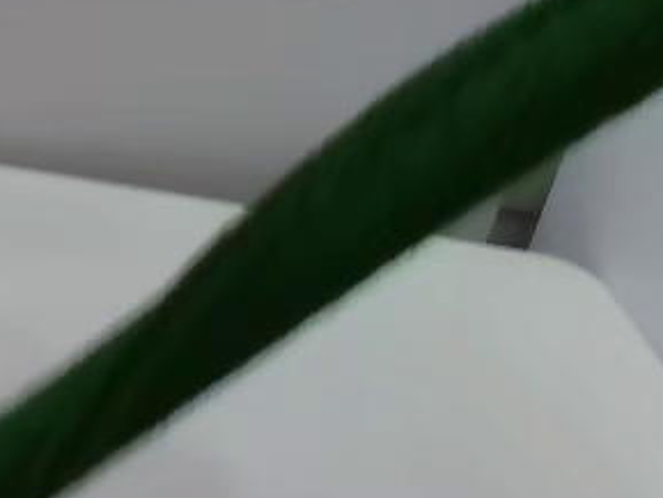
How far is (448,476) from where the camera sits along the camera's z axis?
1.800 feet

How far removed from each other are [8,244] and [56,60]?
11.0cm

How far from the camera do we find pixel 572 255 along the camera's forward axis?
2.560 feet

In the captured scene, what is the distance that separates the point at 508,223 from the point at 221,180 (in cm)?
18.5

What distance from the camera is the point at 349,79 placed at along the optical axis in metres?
0.728

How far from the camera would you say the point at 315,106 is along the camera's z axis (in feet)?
2.395

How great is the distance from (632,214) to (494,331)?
11.7cm

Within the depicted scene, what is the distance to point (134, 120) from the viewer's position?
699mm

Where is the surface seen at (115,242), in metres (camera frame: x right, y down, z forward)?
(-0.099, -0.003, 0.636)

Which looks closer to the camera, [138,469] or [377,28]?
[138,469]

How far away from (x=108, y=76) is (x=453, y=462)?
0.261 meters

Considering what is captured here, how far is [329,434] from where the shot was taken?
54.9cm

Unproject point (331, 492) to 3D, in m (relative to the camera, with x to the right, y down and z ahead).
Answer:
(0.000, 0.089, 0.517)

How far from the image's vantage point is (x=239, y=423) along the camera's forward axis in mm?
539

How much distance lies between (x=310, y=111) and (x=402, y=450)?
9.24 inches

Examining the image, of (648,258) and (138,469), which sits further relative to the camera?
(648,258)

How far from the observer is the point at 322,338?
2.015ft

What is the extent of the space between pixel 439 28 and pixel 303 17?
7.6 cm

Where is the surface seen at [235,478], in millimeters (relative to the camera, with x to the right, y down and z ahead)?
(-35, 83, 508)

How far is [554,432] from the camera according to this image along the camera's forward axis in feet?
1.971
